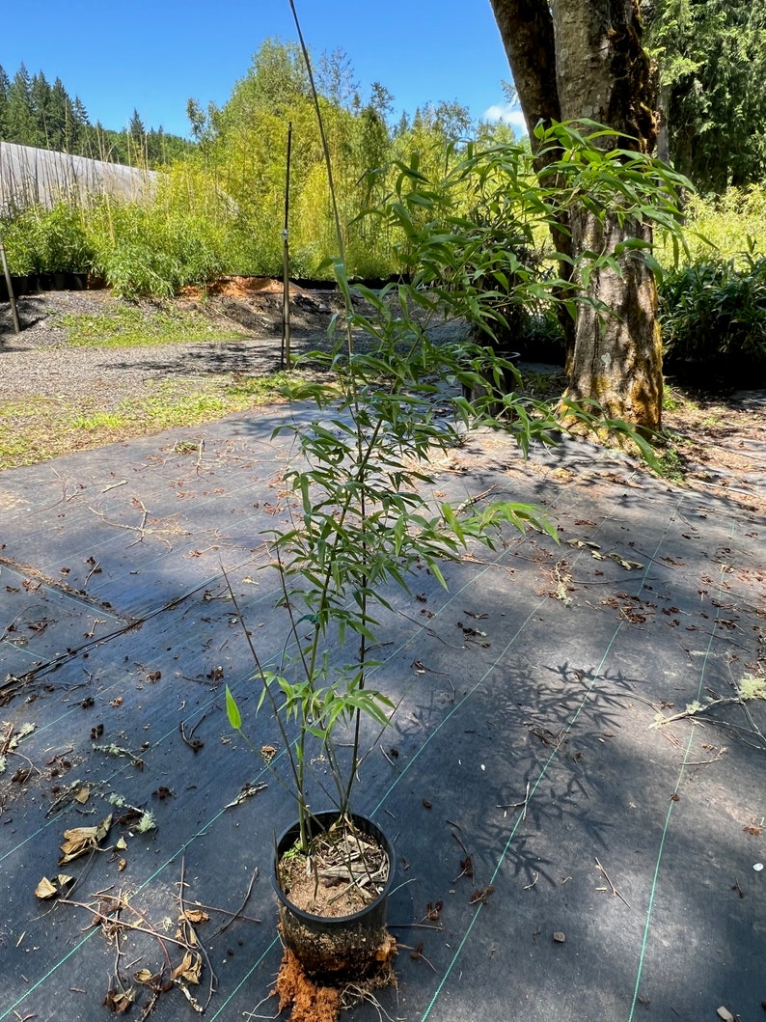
[request] how wide would u say the black nursery pot at [340, 931] is
A) 63mm
B) 137mm
C) 202mm
D) 93mm
[reply] B) 137mm
[request] For my lab report, what is the width of the pot rim at [365, 829]?
A) 109mm
B) 170mm
C) 70mm
[reply] B) 170mm
